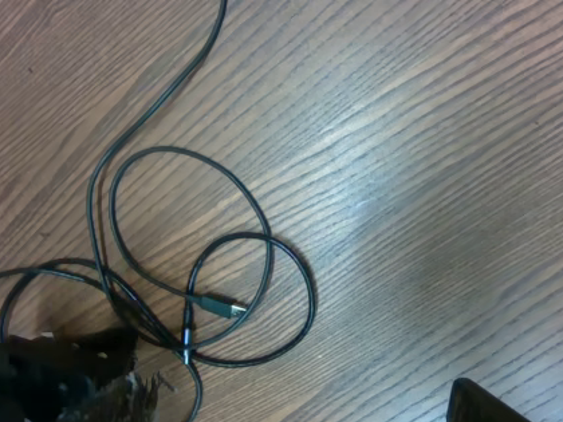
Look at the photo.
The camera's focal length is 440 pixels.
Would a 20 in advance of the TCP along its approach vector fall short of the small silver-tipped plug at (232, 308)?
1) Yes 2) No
2) No
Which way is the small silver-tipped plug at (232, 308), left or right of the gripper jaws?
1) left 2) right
1) left
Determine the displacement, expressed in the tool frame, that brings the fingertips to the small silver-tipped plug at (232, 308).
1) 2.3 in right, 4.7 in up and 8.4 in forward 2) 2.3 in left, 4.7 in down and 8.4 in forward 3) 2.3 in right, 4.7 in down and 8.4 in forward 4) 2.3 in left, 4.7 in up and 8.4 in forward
2) 2.3 in left, 4.7 in down and 8.4 in forward
